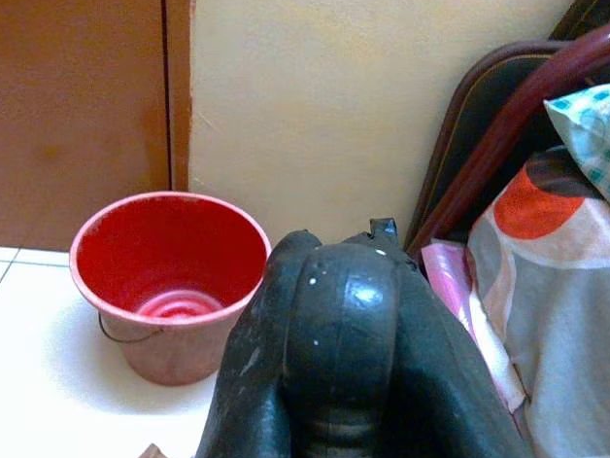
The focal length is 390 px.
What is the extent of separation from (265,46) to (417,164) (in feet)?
1.13

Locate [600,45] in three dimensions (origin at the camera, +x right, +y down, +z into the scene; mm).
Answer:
(373, -232, 494)

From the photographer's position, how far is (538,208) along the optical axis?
0.53 metres

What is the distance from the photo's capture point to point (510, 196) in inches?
22.81

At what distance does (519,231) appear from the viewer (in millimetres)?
556

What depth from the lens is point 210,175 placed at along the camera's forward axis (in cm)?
75.2

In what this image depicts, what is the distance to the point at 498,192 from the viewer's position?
0.63 meters

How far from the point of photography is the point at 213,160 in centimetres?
72.6

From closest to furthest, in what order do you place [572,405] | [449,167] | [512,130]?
[572,405], [512,130], [449,167]

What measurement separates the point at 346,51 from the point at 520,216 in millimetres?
346

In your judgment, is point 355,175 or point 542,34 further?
point 355,175

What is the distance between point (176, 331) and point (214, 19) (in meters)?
0.45

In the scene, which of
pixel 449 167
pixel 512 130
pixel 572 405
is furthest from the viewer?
pixel 449 167

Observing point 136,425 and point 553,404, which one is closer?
point 553,404

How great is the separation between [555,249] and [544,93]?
20.6 cm

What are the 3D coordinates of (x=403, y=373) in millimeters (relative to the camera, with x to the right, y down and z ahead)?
(14, 21, 58)

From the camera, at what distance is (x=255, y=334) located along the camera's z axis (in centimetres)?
6.4

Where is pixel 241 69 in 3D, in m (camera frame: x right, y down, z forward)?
(-0.097, -0.242, 0.595)

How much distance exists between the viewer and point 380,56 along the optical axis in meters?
0.58

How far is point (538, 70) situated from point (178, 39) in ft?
1.63

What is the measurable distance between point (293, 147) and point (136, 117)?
267mm

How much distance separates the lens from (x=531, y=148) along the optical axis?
1.853ft

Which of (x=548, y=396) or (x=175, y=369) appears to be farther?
(x=175, y=369)
